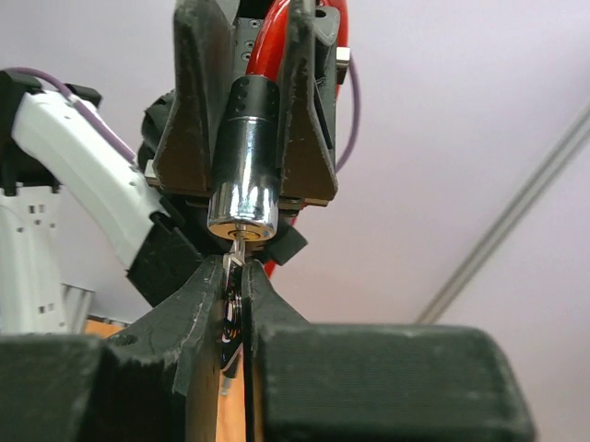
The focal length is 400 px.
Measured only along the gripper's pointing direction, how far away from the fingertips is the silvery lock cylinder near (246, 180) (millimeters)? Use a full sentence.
The forward offset of the silvery lock cylinder near (246, 180) from the gripper's fingertips along the approach axis is 9 mm.
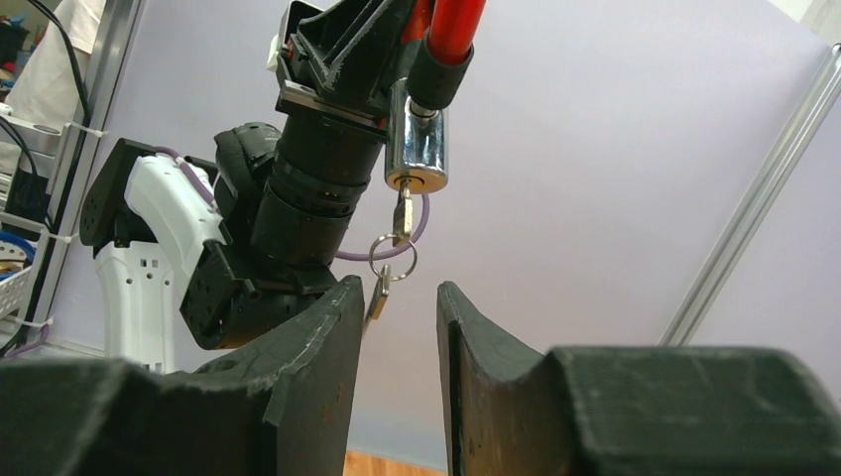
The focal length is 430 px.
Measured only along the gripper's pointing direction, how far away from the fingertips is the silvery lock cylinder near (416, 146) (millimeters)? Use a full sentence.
The forward offset of the silvery lock cylinder near (416, 146) from the gripper's fingertips along the approach axis is 40 mm.
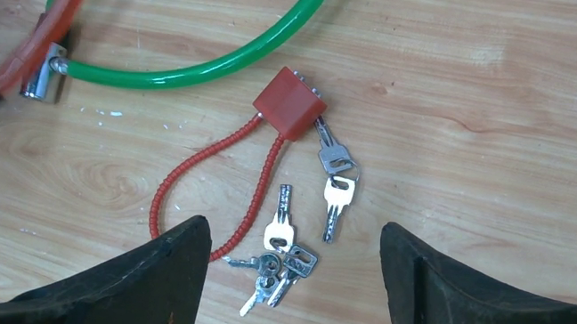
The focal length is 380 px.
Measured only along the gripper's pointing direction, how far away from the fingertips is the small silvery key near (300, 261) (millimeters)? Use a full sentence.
The forward offset of the small silvery key near (300, 261) from the gripper's fingertips along the approach axis is 26 mm.
